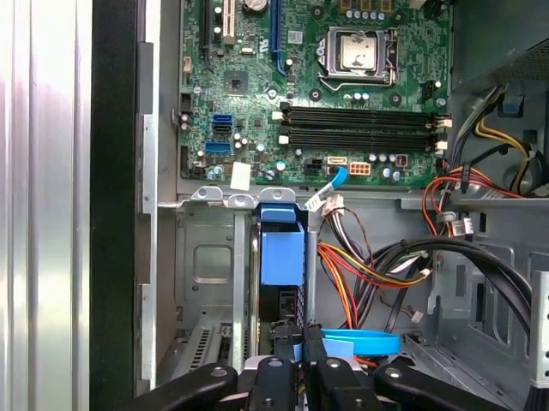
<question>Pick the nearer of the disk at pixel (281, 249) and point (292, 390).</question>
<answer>point (292, 390)</answer>
